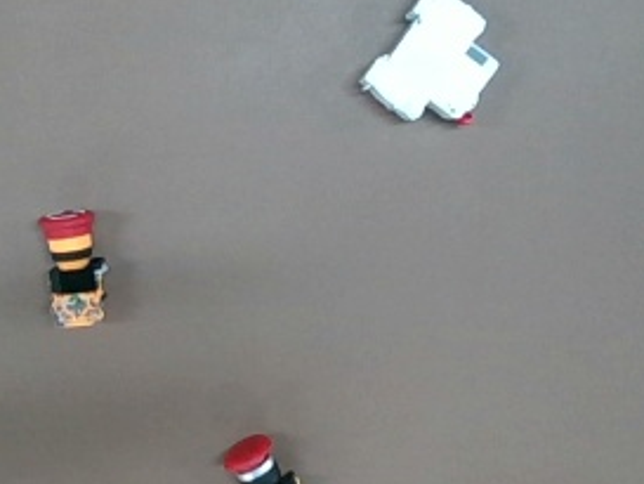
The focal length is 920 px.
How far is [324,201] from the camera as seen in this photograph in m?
0.64

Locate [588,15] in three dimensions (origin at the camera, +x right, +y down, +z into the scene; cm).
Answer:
(17.7, -15.1, 63.9)

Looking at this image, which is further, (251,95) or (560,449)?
(560,449)

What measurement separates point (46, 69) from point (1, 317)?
17.7cm

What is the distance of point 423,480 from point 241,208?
238mm

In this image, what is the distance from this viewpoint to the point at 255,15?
622 millimetres

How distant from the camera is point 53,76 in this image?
0.61 meters

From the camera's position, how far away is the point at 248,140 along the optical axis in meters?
0.63

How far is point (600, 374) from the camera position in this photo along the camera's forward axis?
2.198 feet

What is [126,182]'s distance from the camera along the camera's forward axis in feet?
2.06

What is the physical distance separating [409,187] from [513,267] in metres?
0.09

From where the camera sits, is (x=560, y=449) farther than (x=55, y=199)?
Yes

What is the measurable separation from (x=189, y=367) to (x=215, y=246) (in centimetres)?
8.9

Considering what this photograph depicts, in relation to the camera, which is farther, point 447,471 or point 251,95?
point 447,471

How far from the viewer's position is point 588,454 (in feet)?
2.22

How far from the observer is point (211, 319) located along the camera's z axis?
2.112 ft

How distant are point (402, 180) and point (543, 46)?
130 mm

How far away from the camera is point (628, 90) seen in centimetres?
64.7

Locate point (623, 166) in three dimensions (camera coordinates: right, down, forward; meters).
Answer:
(0.206, -0.051, 0.653)

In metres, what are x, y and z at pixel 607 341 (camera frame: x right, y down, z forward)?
(0.201, 0.071, 0.667)

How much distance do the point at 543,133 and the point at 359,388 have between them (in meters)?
0.22
